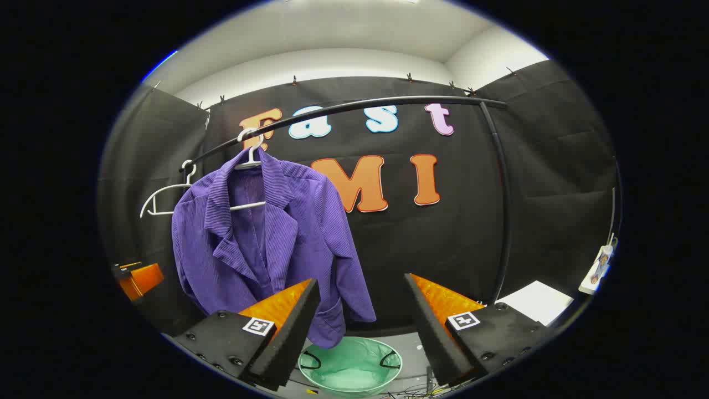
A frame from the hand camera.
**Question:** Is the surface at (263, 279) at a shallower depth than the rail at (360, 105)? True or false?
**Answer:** false

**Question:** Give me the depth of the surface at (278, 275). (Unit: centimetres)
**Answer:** 32.2 centimetres

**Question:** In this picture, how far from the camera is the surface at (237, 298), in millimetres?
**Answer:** 287 millimetres

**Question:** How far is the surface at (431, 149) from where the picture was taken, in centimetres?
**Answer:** 89.8 centimetres

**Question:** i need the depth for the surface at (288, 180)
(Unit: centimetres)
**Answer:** 39.9 centimetres

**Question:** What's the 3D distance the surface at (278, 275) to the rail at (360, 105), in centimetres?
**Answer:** 42.4 centimetres

